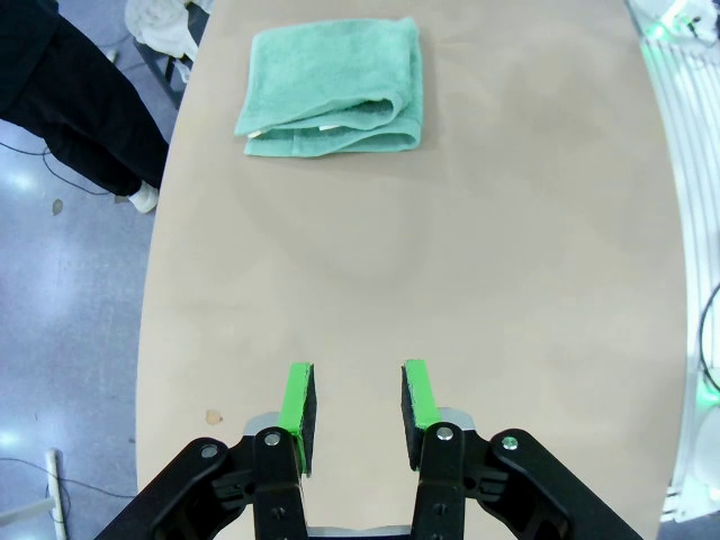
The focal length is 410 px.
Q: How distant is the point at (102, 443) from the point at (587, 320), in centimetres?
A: 171.5 cm.
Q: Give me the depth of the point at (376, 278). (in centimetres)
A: 38.7 cm.
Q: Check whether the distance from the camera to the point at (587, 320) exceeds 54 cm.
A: No.
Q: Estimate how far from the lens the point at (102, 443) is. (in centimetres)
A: 133.1 cm.
